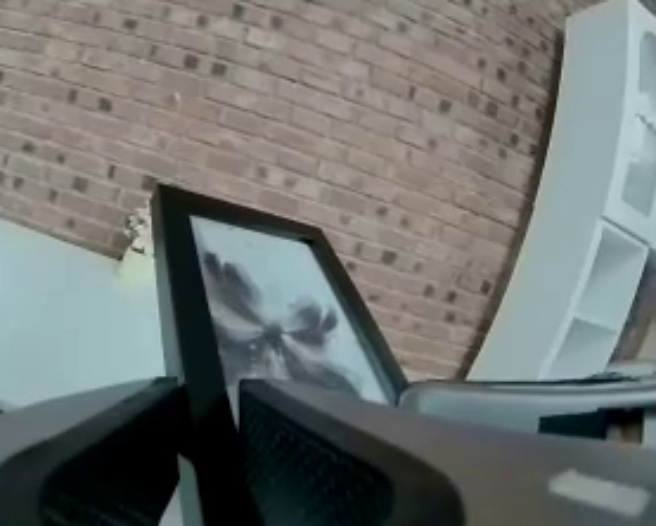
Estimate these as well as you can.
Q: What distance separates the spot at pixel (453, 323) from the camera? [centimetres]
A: Approx. 120.5 cm
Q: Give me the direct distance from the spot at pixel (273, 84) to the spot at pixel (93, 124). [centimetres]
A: Approx. 50.0 cm
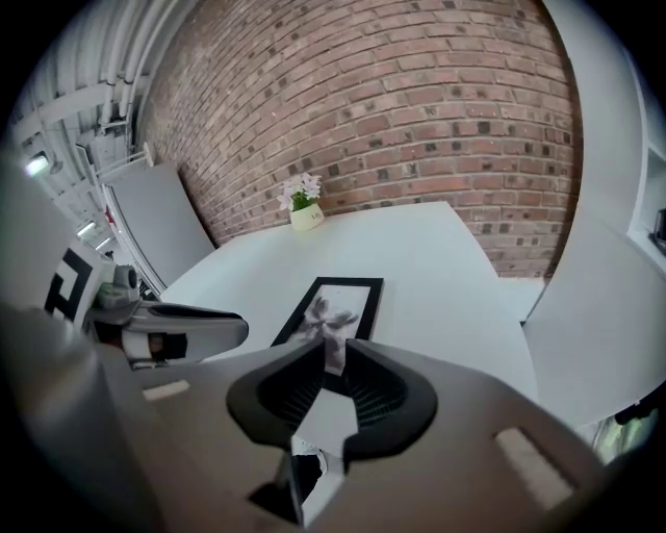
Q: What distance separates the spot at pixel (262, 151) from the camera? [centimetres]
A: Approx. 57.5 cm
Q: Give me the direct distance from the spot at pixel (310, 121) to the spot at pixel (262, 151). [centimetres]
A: Approx. 26.5 cm
